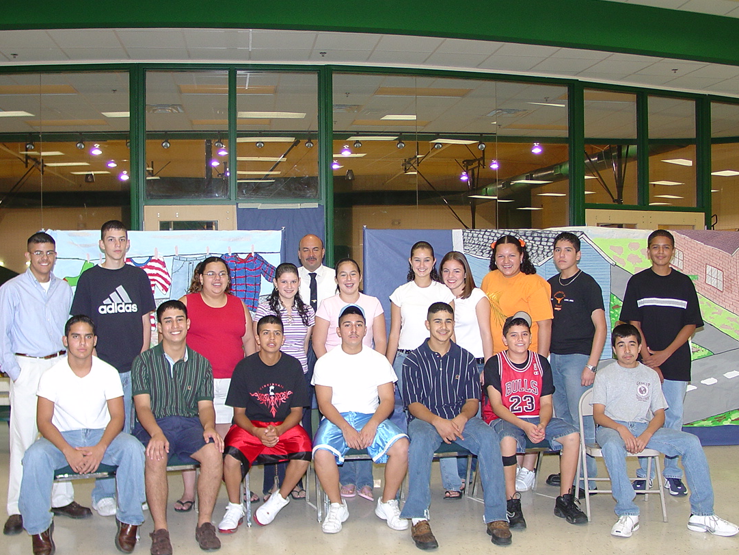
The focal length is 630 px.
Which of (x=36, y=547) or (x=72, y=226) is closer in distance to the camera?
(x=36, y=547)

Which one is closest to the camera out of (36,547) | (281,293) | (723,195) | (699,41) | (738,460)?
(36,547)

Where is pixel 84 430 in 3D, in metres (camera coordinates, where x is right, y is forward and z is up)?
(-1.57, 3.39, -0.85)

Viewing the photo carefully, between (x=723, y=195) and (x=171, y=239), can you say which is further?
(x=723, y=195)

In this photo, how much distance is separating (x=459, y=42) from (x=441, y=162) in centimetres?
130

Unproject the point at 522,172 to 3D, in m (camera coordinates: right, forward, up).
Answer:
(1.70, 7.10, 1.17)

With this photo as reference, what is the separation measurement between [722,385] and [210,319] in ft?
14.5

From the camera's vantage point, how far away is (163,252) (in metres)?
4.76

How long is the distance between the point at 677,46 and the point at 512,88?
1606mm

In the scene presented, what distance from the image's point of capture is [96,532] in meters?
3.52

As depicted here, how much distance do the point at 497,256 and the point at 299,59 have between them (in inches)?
129

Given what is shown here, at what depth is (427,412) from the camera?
3.74m

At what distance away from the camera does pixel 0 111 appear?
6542mm

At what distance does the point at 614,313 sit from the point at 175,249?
3656mm

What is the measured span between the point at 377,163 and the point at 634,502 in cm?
405

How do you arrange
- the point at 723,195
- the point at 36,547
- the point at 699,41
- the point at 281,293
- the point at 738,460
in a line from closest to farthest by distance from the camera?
the point at 36,547
the point at 281,293
the point at 738,460
the point at 699,41
the point at 723,195

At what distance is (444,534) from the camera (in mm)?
3525

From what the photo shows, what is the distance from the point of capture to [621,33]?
19.8 ft

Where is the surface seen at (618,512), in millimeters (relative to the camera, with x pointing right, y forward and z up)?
(1411, 3594, -1333)

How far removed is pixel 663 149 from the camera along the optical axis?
764cm

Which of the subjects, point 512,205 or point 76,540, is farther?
point 512,205

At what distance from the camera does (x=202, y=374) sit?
3625 millimetres

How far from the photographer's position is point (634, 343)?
152 inches
